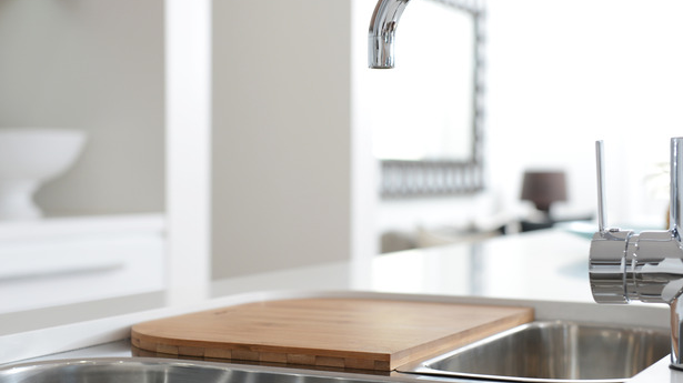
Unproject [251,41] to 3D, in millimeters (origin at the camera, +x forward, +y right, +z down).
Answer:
(3881, -393, -656)

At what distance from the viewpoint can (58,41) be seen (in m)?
3.07

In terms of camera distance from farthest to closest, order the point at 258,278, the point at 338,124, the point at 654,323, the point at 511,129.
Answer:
1. the point at 511,129
2. the point at 338,124
3. the point at 258,278
4. the point at 654,323

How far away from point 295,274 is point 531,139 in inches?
217

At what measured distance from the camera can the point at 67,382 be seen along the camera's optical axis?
0.81 m

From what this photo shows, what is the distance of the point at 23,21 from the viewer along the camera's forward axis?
10.2 feet

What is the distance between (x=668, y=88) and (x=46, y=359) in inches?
232

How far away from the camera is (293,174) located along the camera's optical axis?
380cm

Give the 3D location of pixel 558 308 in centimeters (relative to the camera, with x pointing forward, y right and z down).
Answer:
(105, 25, 14)

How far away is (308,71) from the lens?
3733 mm

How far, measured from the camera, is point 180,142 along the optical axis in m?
2.90

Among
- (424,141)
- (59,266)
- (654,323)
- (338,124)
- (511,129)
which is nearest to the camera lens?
(654,323)

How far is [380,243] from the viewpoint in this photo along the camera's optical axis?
4.79 metres

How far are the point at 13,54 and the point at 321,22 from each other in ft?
4.04

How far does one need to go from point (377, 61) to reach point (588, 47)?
599 cm

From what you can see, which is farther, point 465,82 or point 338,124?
point 465,82

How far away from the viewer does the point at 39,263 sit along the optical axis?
7.89 feet

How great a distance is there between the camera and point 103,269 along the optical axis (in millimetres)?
2599

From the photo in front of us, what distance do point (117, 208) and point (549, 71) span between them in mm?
4308

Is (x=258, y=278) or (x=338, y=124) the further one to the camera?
(x=338, y=124)

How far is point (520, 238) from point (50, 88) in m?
1.77

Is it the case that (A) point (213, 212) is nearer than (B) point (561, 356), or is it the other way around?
(B) point (561, 356)

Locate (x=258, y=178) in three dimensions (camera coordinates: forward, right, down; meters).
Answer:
(3.90, -0.36, -0.06)
